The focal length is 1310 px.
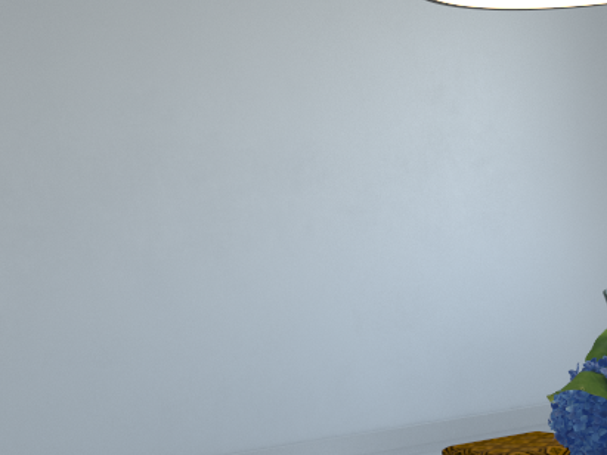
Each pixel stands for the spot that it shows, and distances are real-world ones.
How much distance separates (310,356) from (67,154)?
76.3 inches

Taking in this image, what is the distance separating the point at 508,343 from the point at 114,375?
8.99ft

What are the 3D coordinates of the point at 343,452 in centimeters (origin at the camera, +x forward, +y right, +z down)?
(819, 25, 141)

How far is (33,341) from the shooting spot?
7.46 metres

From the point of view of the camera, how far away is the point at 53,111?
759 cm

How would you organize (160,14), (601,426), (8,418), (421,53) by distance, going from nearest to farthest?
(601,426), (8,418), (160,14), (421,53)

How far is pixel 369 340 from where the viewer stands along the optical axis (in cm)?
835

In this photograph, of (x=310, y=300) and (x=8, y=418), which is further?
(x=310, y=300)

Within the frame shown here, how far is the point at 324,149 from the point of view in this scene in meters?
8.30

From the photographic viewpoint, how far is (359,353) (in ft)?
27.3

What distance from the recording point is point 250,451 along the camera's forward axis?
26.0 feet

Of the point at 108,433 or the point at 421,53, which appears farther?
the point at 421,53

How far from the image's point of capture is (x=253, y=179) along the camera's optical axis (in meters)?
8.08

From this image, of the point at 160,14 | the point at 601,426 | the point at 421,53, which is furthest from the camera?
the point at 421,53

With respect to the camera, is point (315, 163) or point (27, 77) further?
point (315, 163)

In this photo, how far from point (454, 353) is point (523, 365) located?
561mm

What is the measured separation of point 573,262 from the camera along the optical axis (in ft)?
29.7

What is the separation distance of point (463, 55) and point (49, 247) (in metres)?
3.08

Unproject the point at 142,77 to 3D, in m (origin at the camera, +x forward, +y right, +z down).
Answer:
(7.83, -0.94, -0.88)

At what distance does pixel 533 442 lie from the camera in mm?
4288

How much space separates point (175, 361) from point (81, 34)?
1975 millimetres

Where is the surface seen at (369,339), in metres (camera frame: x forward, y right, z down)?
(8.35, 0.43, 0.71)

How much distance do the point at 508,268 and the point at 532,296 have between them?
0.27 meters
